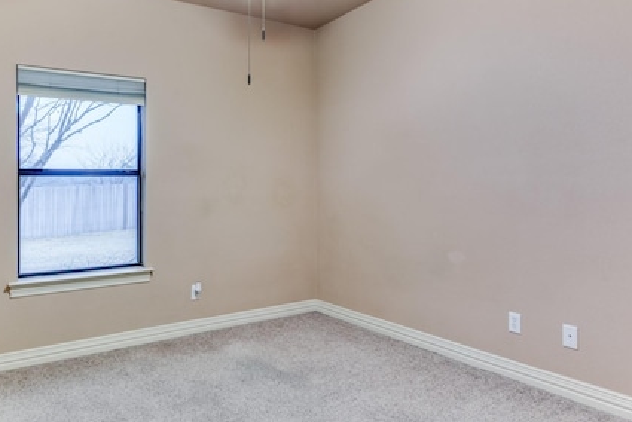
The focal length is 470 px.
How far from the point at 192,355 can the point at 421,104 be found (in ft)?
7.84

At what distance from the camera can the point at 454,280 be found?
3.29m

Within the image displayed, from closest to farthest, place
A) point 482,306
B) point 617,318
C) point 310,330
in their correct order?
point 617,318, point 482,306, point 310,330

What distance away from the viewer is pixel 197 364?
3.08m

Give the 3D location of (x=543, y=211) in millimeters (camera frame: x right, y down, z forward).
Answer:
(1264, -4, 2808)

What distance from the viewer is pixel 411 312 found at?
3583 mm

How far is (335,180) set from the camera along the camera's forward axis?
4.21 meters

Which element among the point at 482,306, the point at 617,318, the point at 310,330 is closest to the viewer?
the point at 617,318

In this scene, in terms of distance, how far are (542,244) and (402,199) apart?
104 centimetres

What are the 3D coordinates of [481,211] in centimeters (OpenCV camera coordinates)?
(103, 0, 311)

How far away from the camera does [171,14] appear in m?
3.51

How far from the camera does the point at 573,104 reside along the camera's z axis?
2.64 meters

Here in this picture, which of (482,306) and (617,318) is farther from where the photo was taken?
(482,306)

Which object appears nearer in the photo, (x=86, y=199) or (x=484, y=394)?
(x=484, y=394)

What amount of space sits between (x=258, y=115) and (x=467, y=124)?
1.74m

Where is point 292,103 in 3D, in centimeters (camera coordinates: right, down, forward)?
(-23, -98, 423)

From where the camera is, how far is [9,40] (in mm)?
2828

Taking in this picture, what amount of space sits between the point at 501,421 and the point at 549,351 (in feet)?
1.88

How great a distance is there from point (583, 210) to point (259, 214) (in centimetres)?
238

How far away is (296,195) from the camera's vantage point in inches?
170

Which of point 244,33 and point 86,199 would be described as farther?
point 244,33

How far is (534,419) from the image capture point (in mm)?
2502

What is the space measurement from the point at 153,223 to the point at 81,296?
72cm
